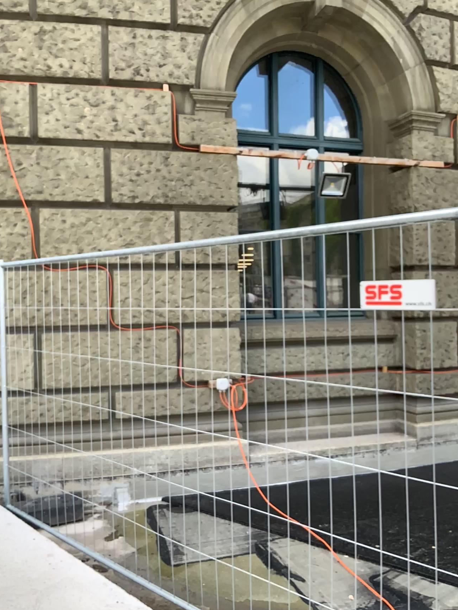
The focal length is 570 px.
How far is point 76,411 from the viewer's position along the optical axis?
15.5ft

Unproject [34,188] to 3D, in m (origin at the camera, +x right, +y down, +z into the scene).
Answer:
(-1.58, -0.95, 4.62)

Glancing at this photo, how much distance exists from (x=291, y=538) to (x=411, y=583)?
3.23 ft

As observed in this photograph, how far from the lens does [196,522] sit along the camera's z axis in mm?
4143

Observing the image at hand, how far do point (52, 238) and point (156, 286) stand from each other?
0.92 m

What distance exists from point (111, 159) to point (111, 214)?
468 mm

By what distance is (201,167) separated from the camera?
4.88 meters

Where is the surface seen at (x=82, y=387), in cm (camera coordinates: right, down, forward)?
(-122, 68, 473)

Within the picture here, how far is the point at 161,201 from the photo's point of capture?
483 centimetres

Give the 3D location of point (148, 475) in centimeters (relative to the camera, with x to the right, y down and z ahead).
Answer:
(-67, 142, 477)

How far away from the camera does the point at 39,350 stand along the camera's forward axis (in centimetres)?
464

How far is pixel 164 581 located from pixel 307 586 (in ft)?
2.76

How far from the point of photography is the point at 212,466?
4824 mm

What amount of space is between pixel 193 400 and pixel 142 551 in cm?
140

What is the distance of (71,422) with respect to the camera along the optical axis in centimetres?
470

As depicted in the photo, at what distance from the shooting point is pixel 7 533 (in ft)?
11.6

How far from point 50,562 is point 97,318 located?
1.99 meters

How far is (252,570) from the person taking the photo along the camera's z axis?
136 inches
